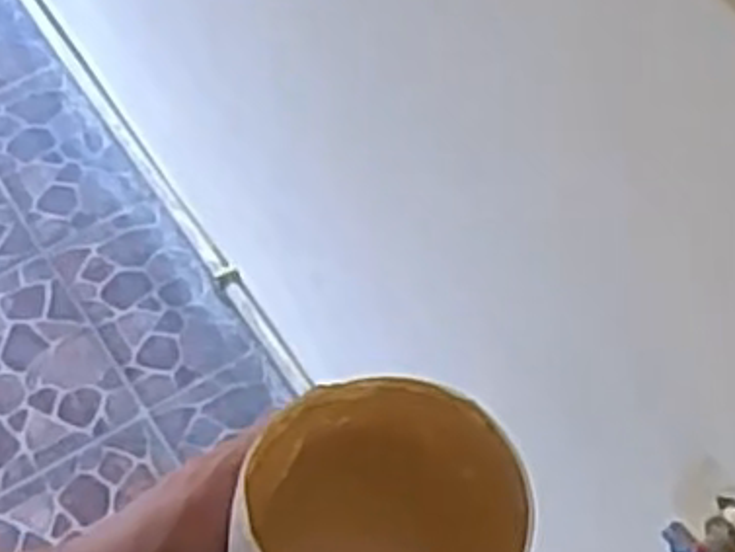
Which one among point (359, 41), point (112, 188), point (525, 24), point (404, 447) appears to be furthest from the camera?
point (112, 188)

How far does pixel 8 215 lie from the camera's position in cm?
185.1

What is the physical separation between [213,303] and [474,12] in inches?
21.26

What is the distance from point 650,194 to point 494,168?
221 millimetres

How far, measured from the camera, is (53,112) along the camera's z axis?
75.80 inches

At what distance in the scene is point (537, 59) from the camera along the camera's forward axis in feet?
4.837

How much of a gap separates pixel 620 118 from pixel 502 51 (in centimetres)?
17.1

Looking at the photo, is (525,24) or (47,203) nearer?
(525,24)

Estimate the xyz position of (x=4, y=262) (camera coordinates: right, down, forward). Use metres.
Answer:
(-0.499, -0.018, 1.807)

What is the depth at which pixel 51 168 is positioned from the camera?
73.92 inches

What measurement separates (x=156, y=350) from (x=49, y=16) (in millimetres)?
620

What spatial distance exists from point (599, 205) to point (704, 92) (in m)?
0.232

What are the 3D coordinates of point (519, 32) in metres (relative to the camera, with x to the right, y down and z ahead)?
(0.178, -0.285, 1.464)

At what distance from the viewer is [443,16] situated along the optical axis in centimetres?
152.4

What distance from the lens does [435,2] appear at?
151.5 cm

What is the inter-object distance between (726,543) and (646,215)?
808 millimetres

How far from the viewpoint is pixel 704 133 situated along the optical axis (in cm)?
135.7

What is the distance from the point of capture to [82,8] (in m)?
1.970

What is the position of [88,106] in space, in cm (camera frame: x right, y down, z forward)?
(-41.2, -25.2, 193.4)

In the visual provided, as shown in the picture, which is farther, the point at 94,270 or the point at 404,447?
the point at 94,270

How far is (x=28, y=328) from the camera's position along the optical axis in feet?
5.726

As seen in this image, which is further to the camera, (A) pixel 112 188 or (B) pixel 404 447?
(A) pixel 112 188

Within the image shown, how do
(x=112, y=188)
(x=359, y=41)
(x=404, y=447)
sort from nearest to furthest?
(x=404, y=447) → (x=359, y=41) → (x=112, y=188)
